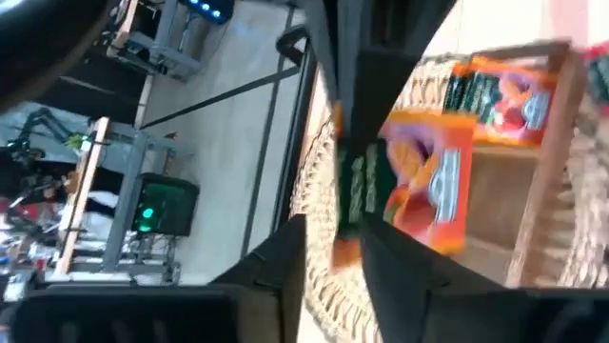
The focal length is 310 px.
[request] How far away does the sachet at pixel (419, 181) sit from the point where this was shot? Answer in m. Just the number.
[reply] 0.129
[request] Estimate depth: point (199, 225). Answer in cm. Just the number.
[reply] 262.0
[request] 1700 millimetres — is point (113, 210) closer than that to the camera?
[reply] Nope
